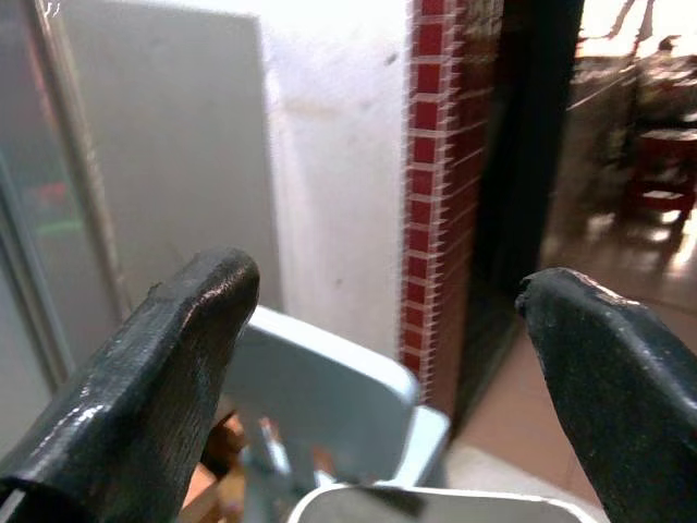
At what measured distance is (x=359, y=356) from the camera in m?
0.49

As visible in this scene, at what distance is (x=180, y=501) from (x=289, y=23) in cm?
86.6

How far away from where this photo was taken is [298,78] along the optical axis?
83.0 cm

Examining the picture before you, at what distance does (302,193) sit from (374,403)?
0.53 meters

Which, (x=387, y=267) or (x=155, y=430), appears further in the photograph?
(x=387, y=267)

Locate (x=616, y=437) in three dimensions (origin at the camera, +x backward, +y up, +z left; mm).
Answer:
(-70, -29, -43)

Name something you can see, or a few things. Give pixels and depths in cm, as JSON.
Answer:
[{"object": "white wall", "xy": [337, 154], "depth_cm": 83.7}, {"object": "tiled pillar", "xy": [442, 165], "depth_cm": 70.1}]

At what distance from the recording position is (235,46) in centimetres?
79.0

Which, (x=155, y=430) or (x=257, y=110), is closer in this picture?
(x=155, y=430)

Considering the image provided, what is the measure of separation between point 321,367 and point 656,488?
1.503ft

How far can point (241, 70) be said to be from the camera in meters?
0.81

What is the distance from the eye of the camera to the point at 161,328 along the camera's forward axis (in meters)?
0.07

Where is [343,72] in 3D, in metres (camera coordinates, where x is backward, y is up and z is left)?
(-0.774, 0.328, 0.006)

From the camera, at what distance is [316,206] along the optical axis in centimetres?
90.2

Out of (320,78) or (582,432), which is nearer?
(582,432)

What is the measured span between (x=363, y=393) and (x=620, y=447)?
441 millimetres

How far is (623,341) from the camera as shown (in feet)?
0.23

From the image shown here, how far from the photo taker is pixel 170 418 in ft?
0.21
